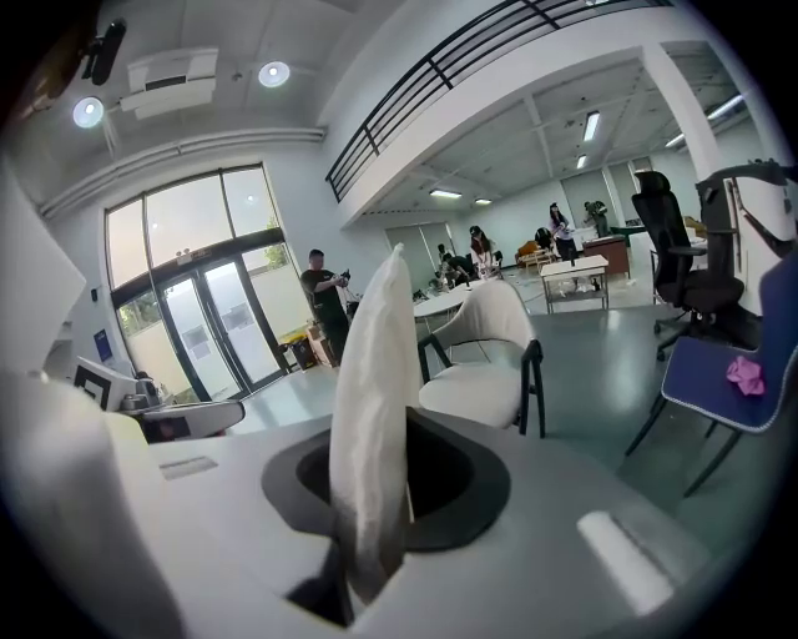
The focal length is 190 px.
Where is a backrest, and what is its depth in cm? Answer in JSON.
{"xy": [491, 311], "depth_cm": 80.8}
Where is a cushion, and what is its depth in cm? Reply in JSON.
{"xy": [480, 391], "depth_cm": 65.1}
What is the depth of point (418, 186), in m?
3.549
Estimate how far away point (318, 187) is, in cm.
350.9
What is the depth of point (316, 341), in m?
2.874
